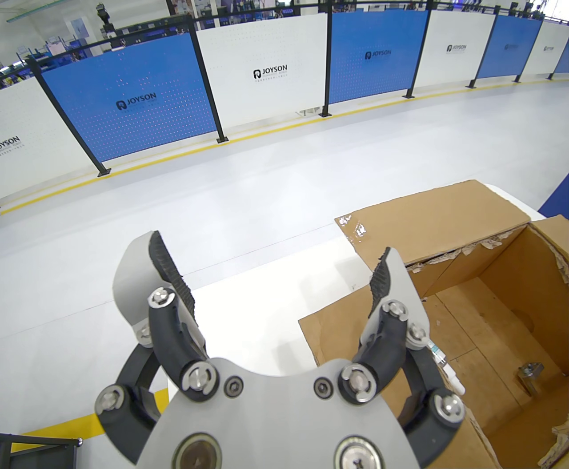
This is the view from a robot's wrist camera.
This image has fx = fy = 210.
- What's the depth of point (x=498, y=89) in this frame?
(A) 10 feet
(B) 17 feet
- A
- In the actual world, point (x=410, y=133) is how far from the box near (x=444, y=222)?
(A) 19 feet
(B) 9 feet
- B
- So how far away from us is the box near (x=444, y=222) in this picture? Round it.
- 1 foot.
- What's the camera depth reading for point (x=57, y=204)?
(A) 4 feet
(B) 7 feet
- B
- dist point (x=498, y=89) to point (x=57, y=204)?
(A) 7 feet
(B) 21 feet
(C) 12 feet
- B
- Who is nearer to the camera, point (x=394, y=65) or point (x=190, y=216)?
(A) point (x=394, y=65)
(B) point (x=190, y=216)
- B
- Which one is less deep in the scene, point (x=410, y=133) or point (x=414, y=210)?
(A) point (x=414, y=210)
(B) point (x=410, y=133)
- A
